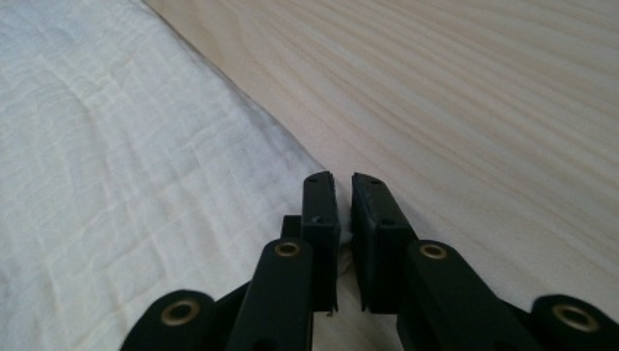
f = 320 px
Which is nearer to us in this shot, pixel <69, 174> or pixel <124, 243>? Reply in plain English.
Of pixel <69, 174> and pixel <124, 243>, the shallower in depth is pixel <124, 243>.
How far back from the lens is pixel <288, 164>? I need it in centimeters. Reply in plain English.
In this image, the depth of pixel <288, 164> is roughly 10.7 centimetres.
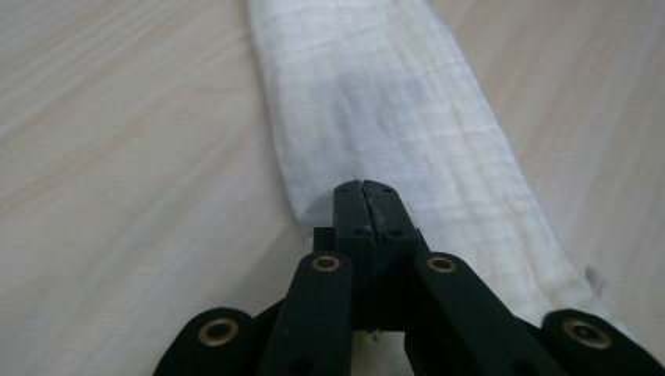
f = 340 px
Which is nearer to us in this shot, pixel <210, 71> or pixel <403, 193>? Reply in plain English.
Of pixel <210, 71> and pixel <403, 193>, the shallower in depth is pixel <403, 193>.
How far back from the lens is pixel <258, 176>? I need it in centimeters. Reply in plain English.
In this image, the depth of pixel <258, 176> is roughly 12.3 centimetres.
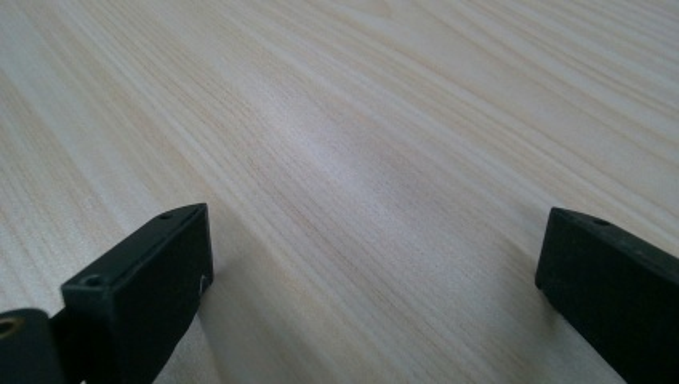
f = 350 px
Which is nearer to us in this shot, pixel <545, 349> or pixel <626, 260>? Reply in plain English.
Of pixel <545, 349> and pixel <626, 260>, the shallower in depth is pixel <626, 260>.
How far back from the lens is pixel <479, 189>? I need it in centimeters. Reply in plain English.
In this image, the depth of pixel <479, 189> is roughly 11.0 centimetres.
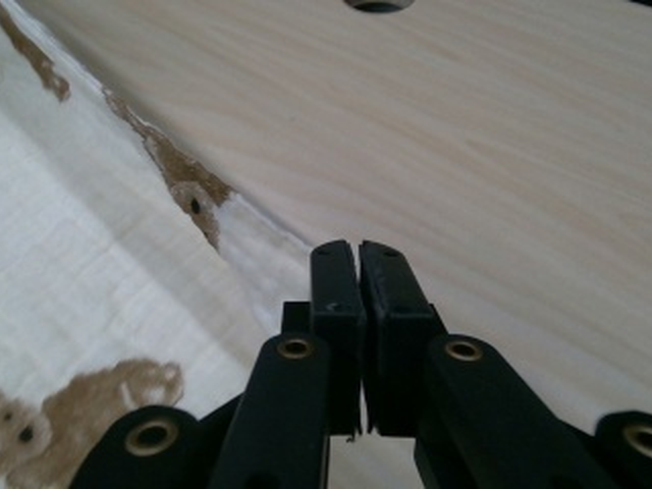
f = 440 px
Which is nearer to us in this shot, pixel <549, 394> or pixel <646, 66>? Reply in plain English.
Of pixel <549, 394> and pixel <646, 66>, the shallower in depth is pixel <549, 394>.
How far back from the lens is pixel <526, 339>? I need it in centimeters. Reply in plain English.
In this image, the depth of pixel <526, 339> is roughly 16.4 centimetres.
